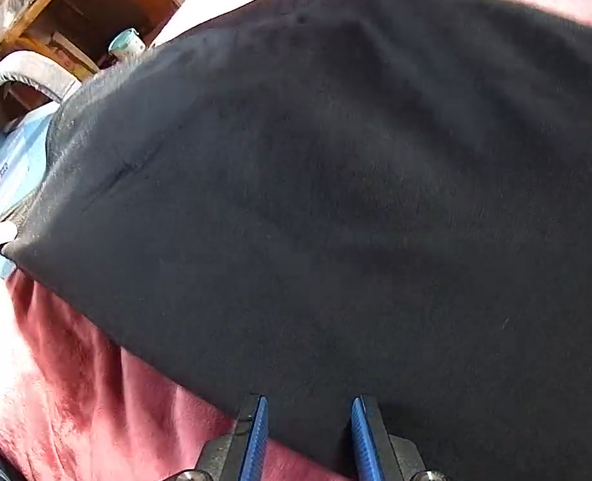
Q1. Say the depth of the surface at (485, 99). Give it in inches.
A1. 6.0

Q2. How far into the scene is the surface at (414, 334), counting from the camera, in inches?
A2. 5.1

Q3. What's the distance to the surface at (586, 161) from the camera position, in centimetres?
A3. 13.0

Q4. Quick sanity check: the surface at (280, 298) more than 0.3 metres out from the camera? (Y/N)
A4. N

